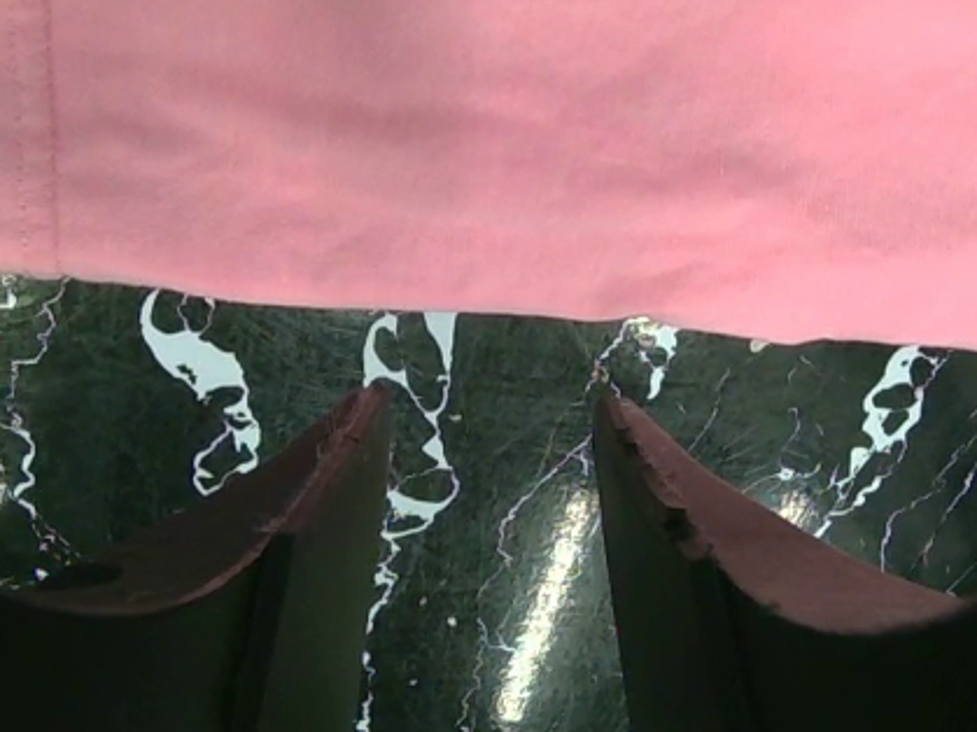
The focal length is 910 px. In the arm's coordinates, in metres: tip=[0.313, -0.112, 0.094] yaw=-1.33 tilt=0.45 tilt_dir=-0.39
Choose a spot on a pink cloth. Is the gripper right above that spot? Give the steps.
Pink cloth: at (761, 31)
Going straight down, the gripper lands at: (412, 235)
Offset right in the picture: about 0.083 m
Offset up in the picture: about 0.041 m
Picture right, in the arm's axes = (cos(yaw), sin(yaw)) = (cos(-1.33), sin(-1.33)) = (0.238, -0.971)
Picture up, in the arm's axes = (-sin(yaw), cos(yaw)) = (0.971, 0.238)
Move = offset right * picture right + offset up * picture up = 0.083 * (0.238, -0.971) + 0.041 * (0.971, 0.238) = (0.060, -0.071) m
New position = tip + move = (0.313, -0.112) + (0.060, -0.071) = (0.373, -0.183) m
Distance to move = sqrt(0.060^2 + (-0.071)^2) = 0.093 m
Lined up (within 0.02 m)? 0.093 >= 0.02, so no
